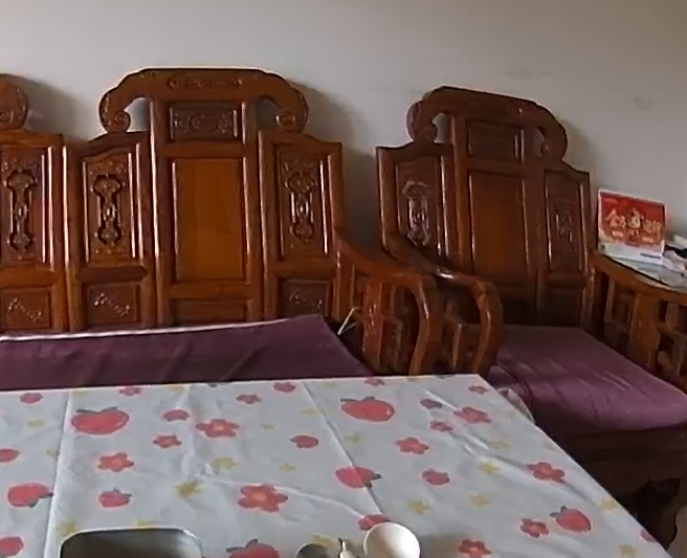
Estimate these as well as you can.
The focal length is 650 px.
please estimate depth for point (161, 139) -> About 154 centimetres
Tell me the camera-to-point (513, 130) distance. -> About 183 centimetres
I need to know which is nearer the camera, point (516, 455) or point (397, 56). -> Point (516, 455)
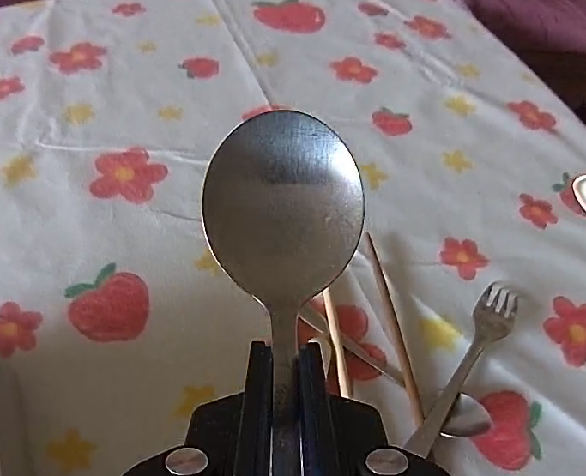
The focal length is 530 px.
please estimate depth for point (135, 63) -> About 45 centimetres
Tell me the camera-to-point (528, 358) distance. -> About 31 centimetres
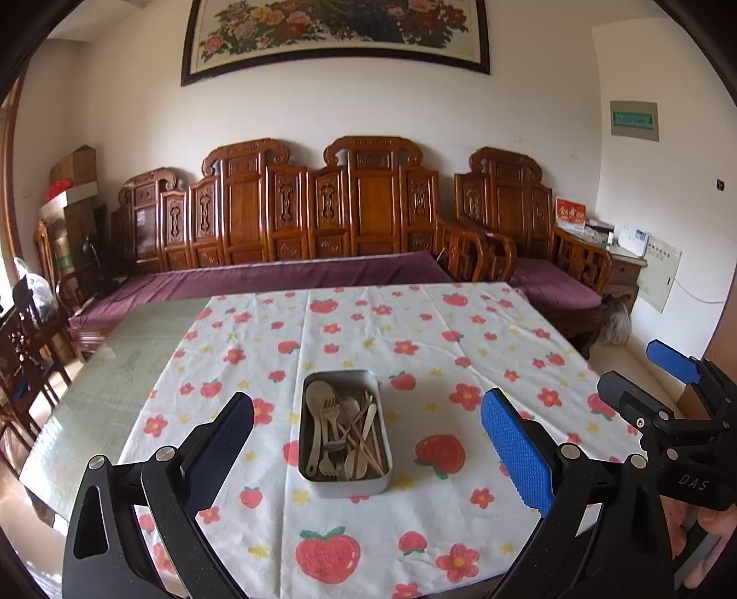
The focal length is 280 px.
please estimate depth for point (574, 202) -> About 142 centimetres
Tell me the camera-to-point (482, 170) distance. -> About 139 centimetres
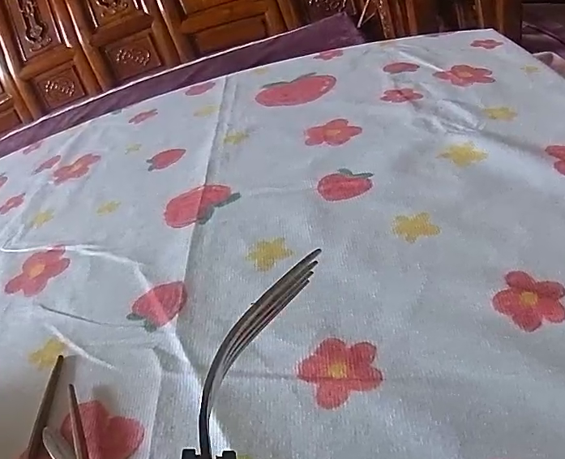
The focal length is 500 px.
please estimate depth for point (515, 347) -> About 19 centimetres
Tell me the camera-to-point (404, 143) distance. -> About 34 centimetres
